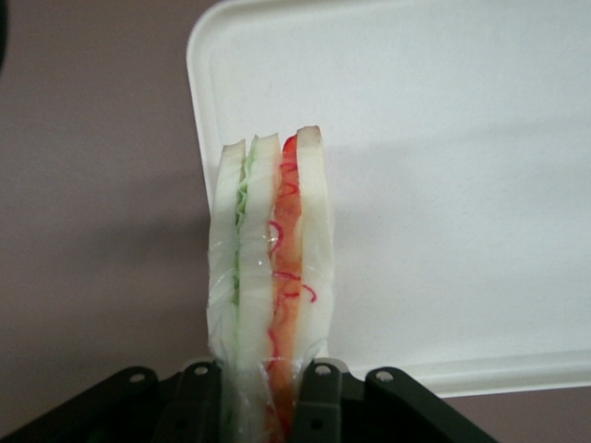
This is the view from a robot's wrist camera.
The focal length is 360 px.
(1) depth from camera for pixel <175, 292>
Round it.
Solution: Roughly 25 cm
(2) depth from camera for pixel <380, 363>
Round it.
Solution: Roughly 25 cm
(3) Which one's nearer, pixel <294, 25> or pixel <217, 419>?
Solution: Pixel <217, 419>
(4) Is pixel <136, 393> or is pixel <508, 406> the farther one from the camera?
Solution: Pixel <508, 406>
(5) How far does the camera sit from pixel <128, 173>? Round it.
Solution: Roughly 24 cm
